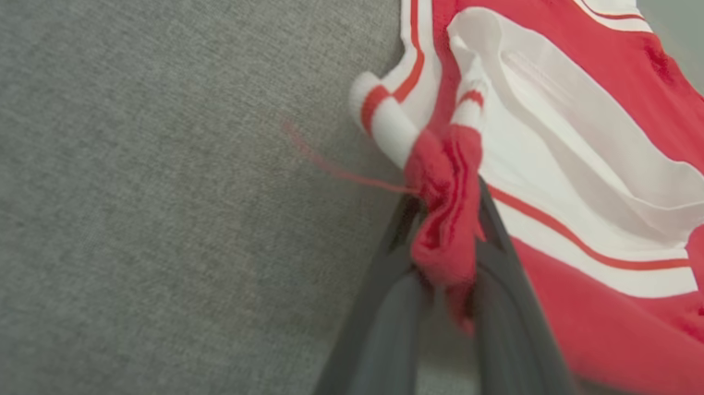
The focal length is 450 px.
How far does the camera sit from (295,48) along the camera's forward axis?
14.9cm

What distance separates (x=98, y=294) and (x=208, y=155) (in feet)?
0.134

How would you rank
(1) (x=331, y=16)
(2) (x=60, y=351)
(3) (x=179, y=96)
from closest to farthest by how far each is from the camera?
(2) (x=60, y=351)
(3) (x=179, y=96)
(1) (x=331, y=16)

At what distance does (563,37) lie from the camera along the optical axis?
0.679ft

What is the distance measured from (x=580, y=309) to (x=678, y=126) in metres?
0.163

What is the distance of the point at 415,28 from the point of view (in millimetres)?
173

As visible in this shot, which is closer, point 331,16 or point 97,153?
point 97,153

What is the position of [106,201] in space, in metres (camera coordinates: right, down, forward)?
(-0.056, 0.001, 0.116)

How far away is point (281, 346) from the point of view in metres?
0.122

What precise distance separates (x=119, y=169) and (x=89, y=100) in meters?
0.019

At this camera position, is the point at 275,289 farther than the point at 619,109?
No

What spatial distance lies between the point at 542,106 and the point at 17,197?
172mm

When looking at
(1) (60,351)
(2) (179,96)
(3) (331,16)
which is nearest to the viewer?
(1) (60,351)

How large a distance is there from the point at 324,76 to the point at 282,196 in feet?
0.147

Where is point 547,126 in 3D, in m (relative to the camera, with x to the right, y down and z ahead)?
(0.079, -0.029, 0.172)

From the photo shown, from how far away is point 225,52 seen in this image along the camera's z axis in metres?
0.139

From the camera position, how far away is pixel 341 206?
138 millimetres

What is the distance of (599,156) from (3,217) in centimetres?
19.9

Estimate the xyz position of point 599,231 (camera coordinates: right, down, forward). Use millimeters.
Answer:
(98, 14, 168)

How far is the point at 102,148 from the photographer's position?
119 mm

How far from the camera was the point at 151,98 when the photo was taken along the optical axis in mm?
126

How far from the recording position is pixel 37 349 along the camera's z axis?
105 mm

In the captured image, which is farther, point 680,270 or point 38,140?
point 680,270
